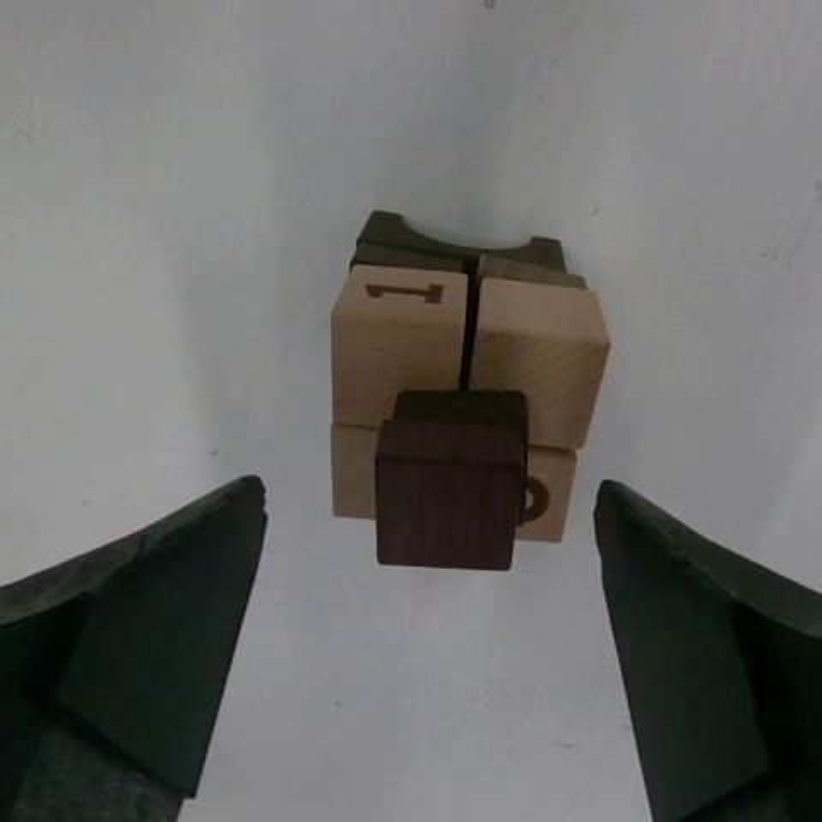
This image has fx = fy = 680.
Query: Is the white counter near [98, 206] farther from the camera than the dark brown block, or is it the other way around?
(1) the dark brown block
(2) the white counter
Result: 2
Query: Can the hand, opened 72 mm, get around the tan blocks?
(1) No
(2) Yes
Result: 2
Query: Quick one: depth of the tan blocks?
(1) 330 mm
(2) 151 mm
(3) 1574 mm
(4) 720 mm
Result: 2
Query: Compared to 58 mm, is the dark brown block wider?
(1) Yes
(2) No
Result: 2
Query: Depth reading at the wood block tower?
(1) 98 mm
(2) 158 mm
Result: 2
